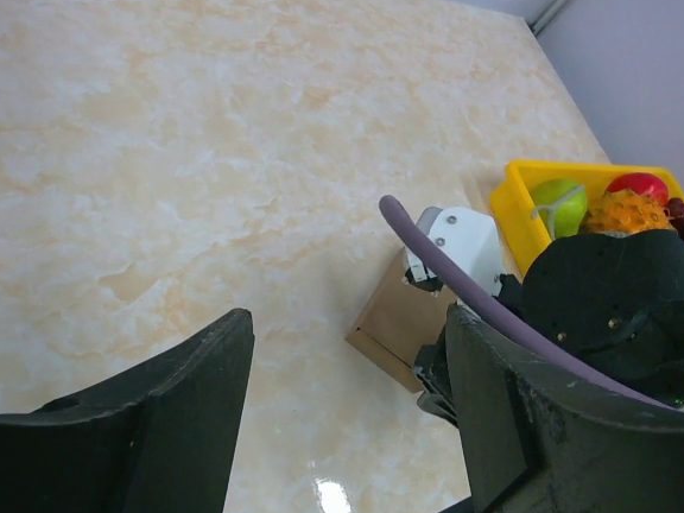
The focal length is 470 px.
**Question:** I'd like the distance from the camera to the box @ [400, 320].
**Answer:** 425 millimetres.

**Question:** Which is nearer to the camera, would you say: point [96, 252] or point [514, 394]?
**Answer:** Point [514, 394] is closer to the camera.

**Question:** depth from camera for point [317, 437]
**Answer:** Its depth is about 373 millimetres.

